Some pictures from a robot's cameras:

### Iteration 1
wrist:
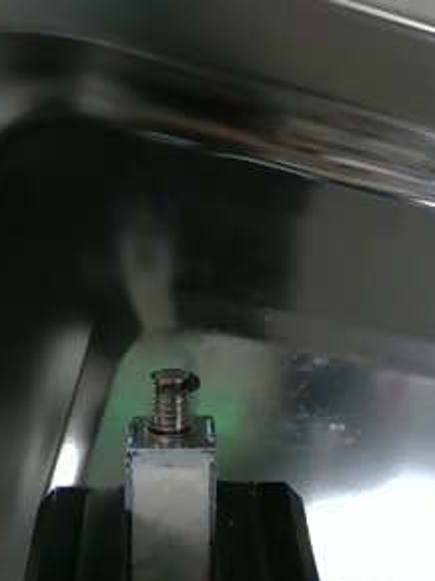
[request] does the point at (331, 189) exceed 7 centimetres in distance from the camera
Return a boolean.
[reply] true
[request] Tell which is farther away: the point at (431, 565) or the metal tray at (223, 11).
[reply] the point at (431, 565)
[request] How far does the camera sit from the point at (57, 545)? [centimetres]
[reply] 10.1 centimetres
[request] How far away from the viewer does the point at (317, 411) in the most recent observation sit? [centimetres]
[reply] 14.3 centimetres

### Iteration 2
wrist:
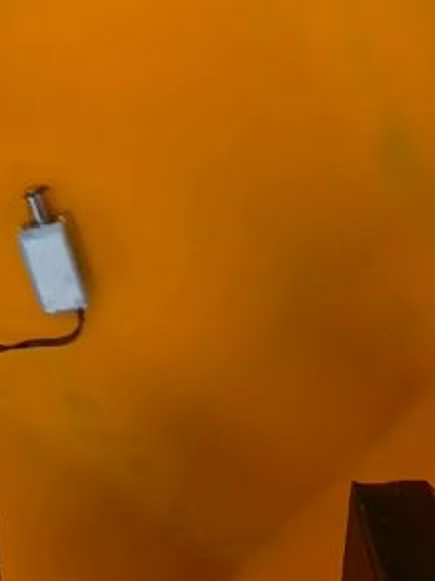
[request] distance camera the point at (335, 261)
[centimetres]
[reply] 19.5 centimetres

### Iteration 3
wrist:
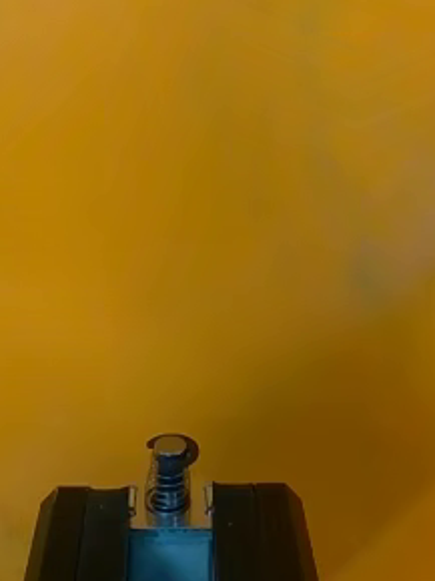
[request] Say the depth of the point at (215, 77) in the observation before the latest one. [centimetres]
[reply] 17.3 centimetres

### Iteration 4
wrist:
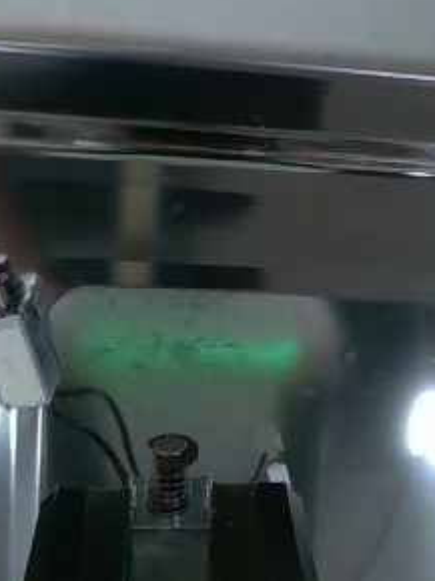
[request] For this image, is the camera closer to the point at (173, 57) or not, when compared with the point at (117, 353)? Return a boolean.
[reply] true
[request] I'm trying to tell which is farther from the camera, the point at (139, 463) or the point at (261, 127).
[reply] the point at (139, 463)
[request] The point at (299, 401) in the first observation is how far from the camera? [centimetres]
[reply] 14.2 centimetres
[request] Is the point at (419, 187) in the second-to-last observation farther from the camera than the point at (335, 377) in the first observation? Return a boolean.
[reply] true
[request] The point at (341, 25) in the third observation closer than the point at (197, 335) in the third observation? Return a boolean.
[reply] true
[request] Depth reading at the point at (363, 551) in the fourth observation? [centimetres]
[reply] 21.8 centimetres
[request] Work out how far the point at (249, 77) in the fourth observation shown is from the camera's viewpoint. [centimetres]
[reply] 11.8 centimetres
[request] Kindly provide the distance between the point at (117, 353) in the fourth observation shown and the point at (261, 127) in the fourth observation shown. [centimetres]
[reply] 7.3 centimetres
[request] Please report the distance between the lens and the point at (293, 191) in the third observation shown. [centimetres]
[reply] 16.6 centimetres
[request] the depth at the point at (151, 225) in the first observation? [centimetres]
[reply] 12.2 centimetres
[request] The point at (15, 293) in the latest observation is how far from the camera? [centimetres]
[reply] 16.6 centimetres
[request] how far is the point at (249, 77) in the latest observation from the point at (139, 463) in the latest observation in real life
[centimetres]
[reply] 10.7 centimetres
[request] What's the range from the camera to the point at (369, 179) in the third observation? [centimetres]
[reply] 16.7 centimetres
